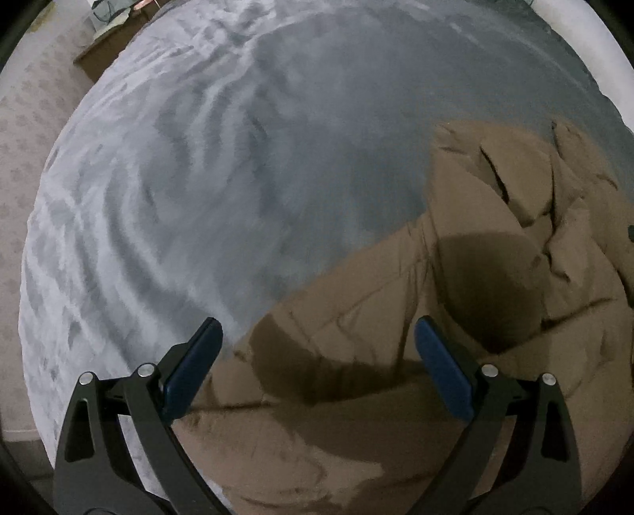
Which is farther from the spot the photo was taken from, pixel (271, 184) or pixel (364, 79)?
Of pixel (271, 184) and pixel (364, 79), the one sitting further away is pixel (364, 79).
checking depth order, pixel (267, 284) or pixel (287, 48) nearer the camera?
When pixel (267, 284) and pixel (287, 48) are compared by distance to the camera, the closer is pixel (267, 284).
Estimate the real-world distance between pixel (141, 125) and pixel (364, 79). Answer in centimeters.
Measured point to point, pixel (141, 125) and pixel (364, 79) are 28 centimetres apart.
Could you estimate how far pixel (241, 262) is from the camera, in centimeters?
From the look of it, pixel (241, 262) is 17 centimetres from the camera.
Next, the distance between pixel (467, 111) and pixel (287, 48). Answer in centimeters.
The real-world distance between pixel (467, 111) and pixel (287, 48) is approximately 24 centimetres.
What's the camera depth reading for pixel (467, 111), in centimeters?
In this image, the depth of pixel (467, 111) is roughly 20 centimetres.
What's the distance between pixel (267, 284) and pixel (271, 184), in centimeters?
Pixel (267, 284) and pixel (271, 184) are 8 centimetres apart.
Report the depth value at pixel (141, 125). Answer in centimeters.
Relative to the camera, pixel (141, 125) sits at a depth of 22 centimetres.
